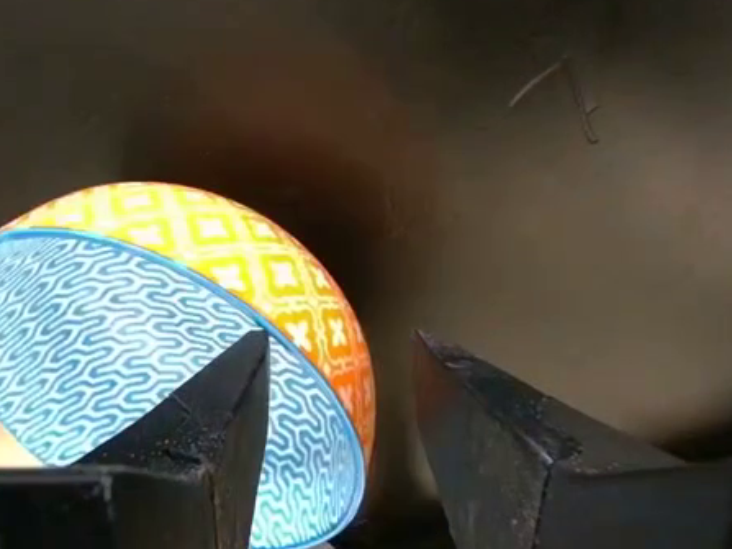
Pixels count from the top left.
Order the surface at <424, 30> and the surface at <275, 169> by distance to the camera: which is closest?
The surface at <424, 30>
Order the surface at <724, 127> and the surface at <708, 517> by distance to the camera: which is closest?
The surface at <708, 517>
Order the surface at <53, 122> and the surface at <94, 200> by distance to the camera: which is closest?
The surface at <94, 200>
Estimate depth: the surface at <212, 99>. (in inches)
5.8 inches
